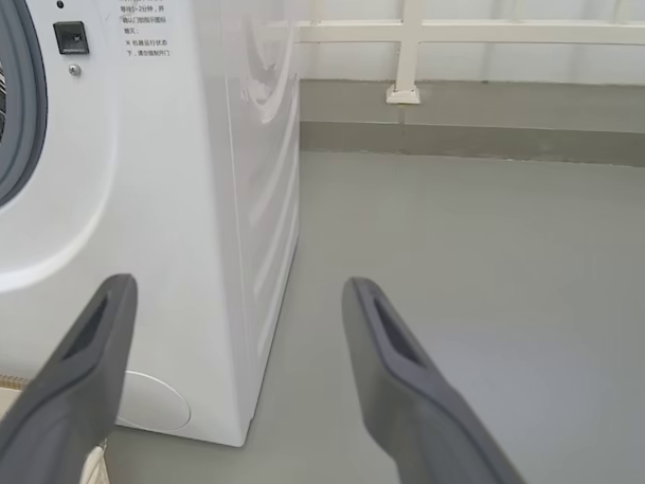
Measure how far the white railing at (605, 35) and the point at (434, 445) are from each other. Answer in centimetres.
roughly 116.0 cm
What is the direct line distance between the point at (335, 1) and the point at (254, 74)? Answer in centimetres.
roughly 72.7 cm
distance from the point at (251, 114) to the point at (82, 174)? Answer in centimetres.
roughly 14.8 cm
Compare the depth of the white railing at (605, 35) and the point at (233, 52). Which is farther?
the white railing at (605, 35)
What's the distance to the point at (251, 114) from the camera position? Answer in centimetres.
roughly 43.4 cm
